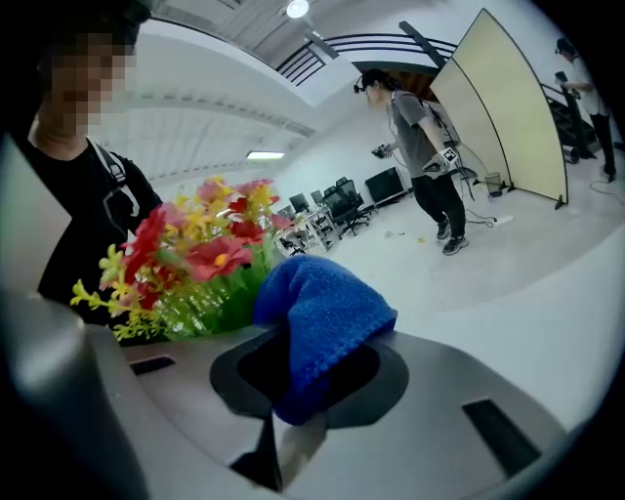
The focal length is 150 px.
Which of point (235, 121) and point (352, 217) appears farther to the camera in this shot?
point (352, 217)

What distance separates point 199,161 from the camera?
2338mm

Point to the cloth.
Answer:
(317, 313)

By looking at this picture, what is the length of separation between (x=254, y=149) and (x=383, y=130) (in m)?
3.254

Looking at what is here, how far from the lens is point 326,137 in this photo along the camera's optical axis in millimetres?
3460

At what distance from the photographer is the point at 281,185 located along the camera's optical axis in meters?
4.564

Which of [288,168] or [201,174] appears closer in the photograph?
[201,174]

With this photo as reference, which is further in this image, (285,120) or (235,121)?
(285,120)

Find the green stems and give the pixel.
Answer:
(210, 298)

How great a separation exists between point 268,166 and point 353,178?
8.953 feet

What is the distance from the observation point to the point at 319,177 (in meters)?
3.995

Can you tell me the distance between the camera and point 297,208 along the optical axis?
122.02 inches

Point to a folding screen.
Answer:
(508,108)

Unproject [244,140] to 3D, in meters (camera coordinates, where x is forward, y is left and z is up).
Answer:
(2.609, 1.484, 2.340)

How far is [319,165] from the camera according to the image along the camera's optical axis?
3.864 metres

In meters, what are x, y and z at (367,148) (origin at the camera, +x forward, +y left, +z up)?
(3.208, -1.386, 2.516)

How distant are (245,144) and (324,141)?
2.085 meters

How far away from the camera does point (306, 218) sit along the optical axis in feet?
9.296

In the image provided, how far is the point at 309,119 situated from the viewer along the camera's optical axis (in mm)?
2499

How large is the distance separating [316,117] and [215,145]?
215.1 centimetres
